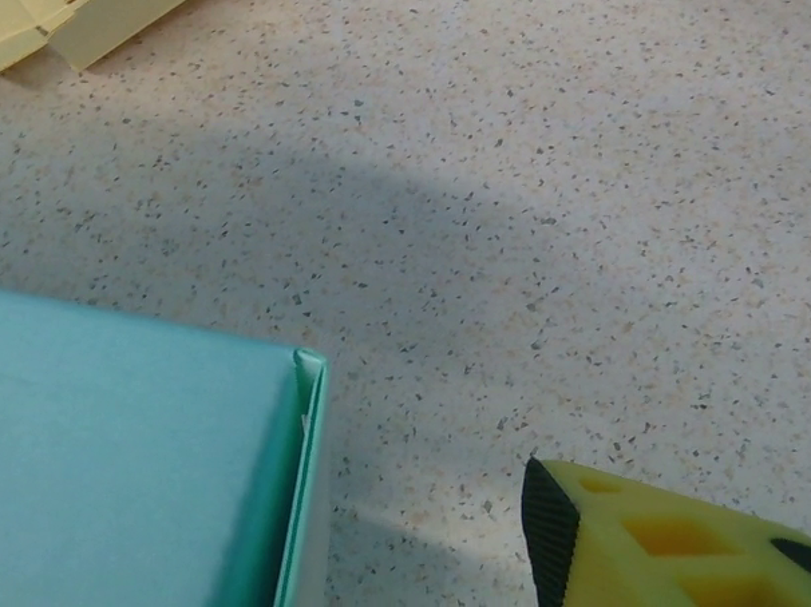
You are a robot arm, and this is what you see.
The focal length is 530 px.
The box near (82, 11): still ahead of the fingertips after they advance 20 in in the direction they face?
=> No.
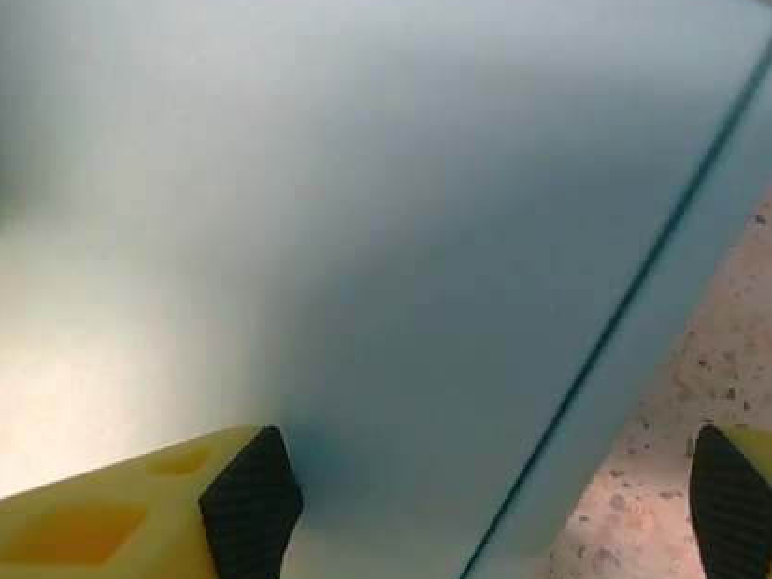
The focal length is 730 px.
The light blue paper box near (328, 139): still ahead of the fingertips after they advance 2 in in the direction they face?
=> No.
